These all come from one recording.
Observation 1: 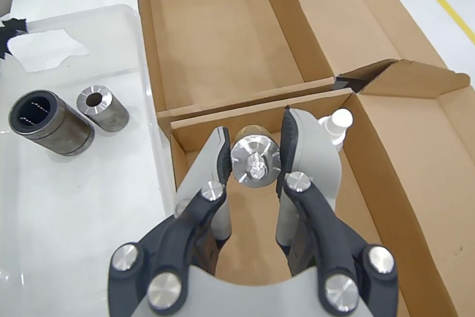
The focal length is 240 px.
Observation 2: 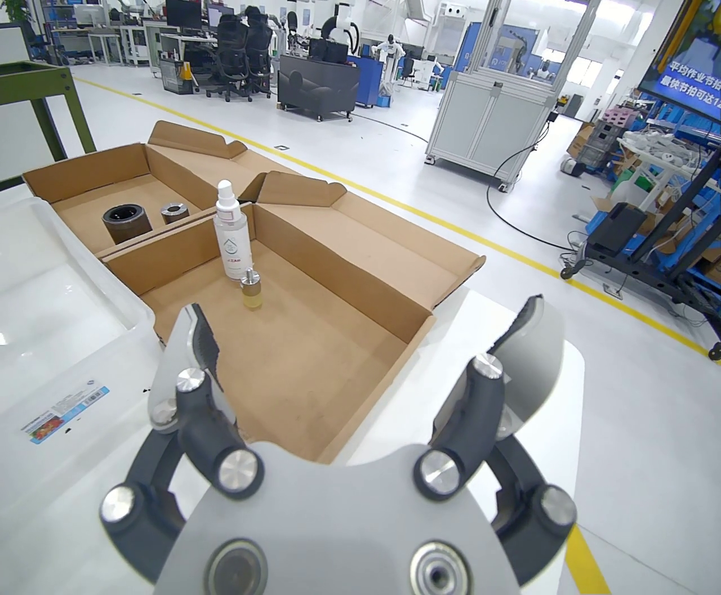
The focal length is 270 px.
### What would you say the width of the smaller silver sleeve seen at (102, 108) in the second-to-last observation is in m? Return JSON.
{"estimate_m": 0.04}

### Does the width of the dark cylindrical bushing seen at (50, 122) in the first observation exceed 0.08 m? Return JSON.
{"estimate": false}

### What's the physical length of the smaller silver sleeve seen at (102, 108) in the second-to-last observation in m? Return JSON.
{"estimate_m": 0.06}

